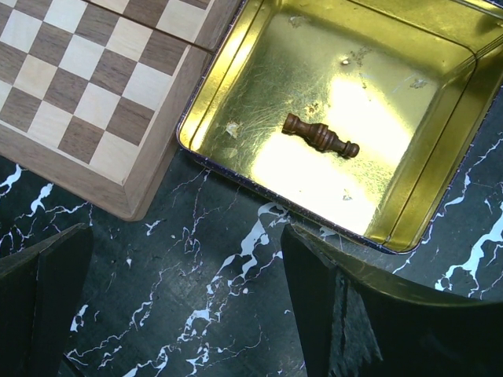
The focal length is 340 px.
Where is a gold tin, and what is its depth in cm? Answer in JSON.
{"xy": [262, 63], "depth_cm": 27.4}
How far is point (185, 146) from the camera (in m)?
0.23
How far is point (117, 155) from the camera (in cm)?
26.5
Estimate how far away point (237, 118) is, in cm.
27.4
